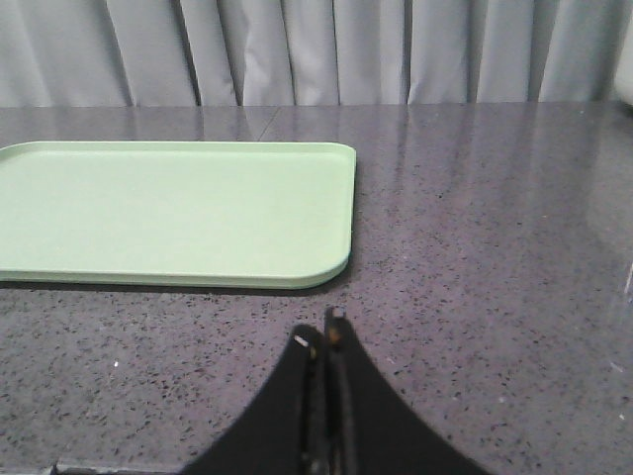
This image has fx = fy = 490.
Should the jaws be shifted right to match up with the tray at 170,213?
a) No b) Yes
a
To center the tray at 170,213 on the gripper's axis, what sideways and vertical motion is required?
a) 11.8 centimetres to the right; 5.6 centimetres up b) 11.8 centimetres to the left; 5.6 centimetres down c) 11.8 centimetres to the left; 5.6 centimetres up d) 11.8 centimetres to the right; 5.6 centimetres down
b
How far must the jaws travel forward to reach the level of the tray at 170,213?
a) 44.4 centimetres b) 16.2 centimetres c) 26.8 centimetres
c
